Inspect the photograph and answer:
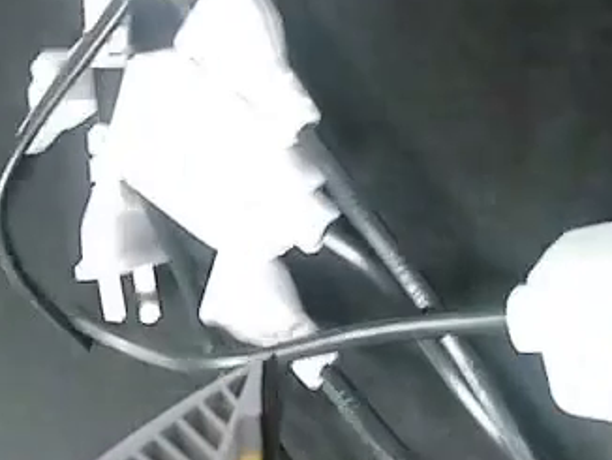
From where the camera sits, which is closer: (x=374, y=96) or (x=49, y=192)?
(x=374, y=96)

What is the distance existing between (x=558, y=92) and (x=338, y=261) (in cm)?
6.6

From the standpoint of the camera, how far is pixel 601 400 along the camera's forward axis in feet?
0.446

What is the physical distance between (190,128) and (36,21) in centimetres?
9.2

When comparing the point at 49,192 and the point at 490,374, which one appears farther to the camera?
the point at 49,192

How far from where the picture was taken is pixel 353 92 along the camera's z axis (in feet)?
0.616

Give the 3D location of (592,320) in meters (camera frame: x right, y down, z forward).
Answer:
(0.045, 0.014, 0.132)

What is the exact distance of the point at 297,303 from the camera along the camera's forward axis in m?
0.194

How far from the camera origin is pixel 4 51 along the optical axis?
0.265 m

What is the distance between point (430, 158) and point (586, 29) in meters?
0.041

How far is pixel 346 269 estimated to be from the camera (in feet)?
0.650

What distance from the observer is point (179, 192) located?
7.49 inches

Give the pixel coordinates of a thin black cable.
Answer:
(357, 333)

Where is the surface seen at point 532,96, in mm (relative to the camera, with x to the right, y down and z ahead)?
(42, -25, 160)

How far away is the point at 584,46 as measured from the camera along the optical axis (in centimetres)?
15.1

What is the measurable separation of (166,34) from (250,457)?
0.383 ft

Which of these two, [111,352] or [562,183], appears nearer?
[562,183]

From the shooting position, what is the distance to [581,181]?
0.156 metres
